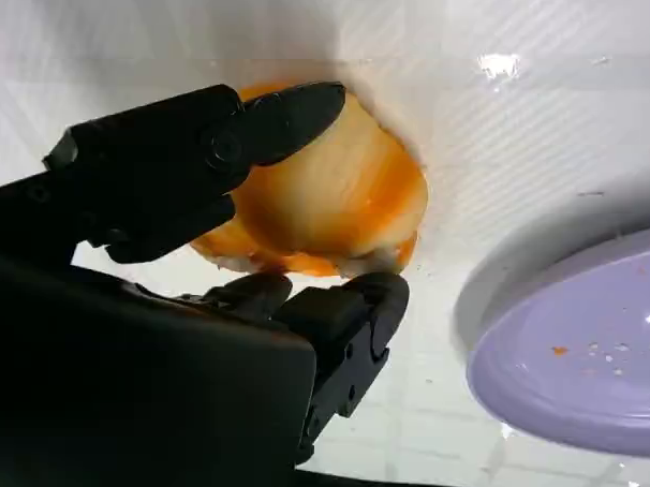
### Of the spot at pixel 331,244 and the spot at pixel 513,270, which sits deeper in the scene?
The spot at pixel 513,270.

### Tell which is farther away: the spot at pixel 211,73 or the spot at pixel 493,247.
The spot at pixel 493,247.

### The spot at pixel 385,65 — depth, in centimetres? Don't use digits.
Fifteen centimetres.

### How far into the scene is the spot at pixel 498,368, counting from the camera, in centimetres? Don't use digits.
Twenty-four centimetres.

### From the viewpoint of this shot, is the spot at pixel 606,15 under 9 centimetres away? (Y/N)
N.

